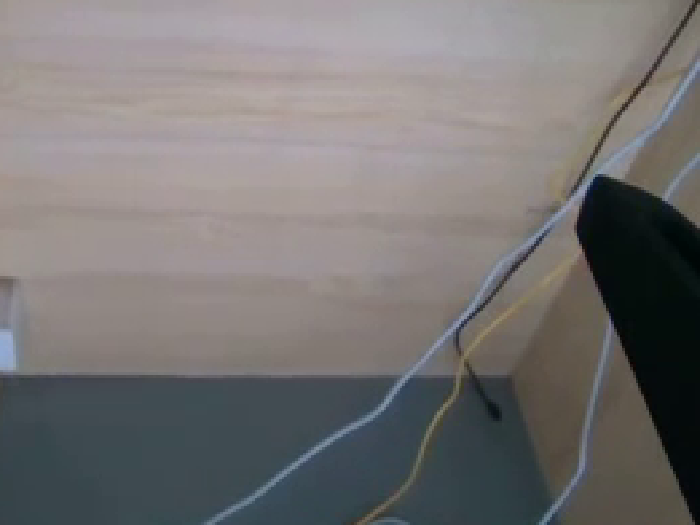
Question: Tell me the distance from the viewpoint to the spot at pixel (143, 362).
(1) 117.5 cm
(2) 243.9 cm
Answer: 1

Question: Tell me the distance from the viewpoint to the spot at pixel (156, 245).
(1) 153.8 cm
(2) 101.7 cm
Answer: 2

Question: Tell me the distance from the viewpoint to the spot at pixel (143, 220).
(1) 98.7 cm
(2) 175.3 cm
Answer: 1

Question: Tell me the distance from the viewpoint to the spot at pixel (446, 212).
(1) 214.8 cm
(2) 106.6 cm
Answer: 2

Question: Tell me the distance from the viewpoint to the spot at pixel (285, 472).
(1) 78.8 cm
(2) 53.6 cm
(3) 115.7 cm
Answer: 3

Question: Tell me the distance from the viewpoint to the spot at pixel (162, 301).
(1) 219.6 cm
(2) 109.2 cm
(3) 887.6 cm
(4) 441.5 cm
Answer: 2

